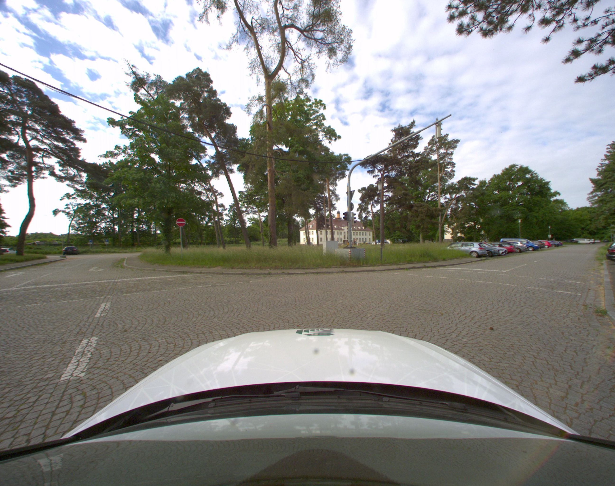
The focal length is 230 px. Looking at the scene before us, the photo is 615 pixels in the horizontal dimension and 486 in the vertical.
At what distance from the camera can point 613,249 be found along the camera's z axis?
1407cm

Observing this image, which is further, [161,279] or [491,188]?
[491,188]

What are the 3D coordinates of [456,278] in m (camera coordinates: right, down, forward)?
(5.92, 1.47, 9.39)

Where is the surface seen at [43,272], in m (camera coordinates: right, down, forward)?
(-16.69, 1.87, 14.33)

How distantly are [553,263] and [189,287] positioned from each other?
21202mm

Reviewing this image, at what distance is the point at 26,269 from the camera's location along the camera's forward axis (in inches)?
623

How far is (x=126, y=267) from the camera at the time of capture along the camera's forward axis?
1691cm

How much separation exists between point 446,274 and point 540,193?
94056mm

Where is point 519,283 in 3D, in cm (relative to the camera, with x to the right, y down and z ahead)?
(738, 147, 819)

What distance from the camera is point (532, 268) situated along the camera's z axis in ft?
41.1

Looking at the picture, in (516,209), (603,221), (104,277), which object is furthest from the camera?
(516,209)

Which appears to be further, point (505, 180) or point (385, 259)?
point (505, 180)

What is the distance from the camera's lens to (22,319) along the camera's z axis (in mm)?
4880

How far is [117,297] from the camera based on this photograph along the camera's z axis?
6.99 m

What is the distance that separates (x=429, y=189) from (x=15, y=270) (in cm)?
7631

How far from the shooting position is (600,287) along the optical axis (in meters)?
7.71

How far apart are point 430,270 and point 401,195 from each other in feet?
47.8

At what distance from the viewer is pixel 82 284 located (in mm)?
9491

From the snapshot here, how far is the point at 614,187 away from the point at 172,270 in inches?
3458

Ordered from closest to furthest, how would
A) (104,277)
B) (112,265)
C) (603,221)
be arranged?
1. (104,277)
2. (112,265)
3. (603,221)

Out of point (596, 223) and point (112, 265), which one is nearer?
point (112, 265)

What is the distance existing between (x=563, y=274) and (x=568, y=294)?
5.33 m

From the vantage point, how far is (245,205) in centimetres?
2720
